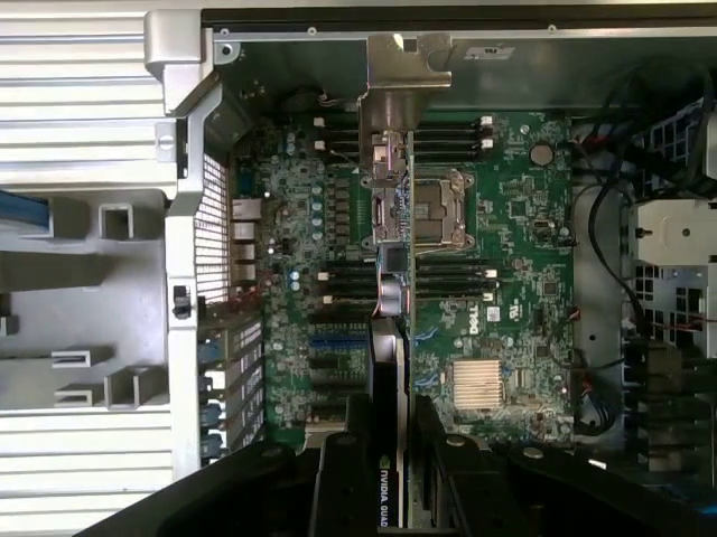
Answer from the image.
Query: Pushing the finned heatsink from its right side in the image, would it travel toward the middle or the edge of the photo?
Result: the middle
Query: A horizontal line sweeps up the photo from the bottom edge. Which of the gpu or the socket does it touch first?
Result: the gpu
Query: If a point cloud filter discards everything nearer than a cutoff distance, which of the socket or the gpu could survive while the other is cut?
Result: the socket
Query: Judging sizes from this photo as if everything were the same distance away, would you overestimate or underestimate the size of the gpu relative to the socket?
Result: overestimate
Query: After a vertical flip (top swapped with bottom), which half of the image would the finned heatsink be in, right or left?
Result: right
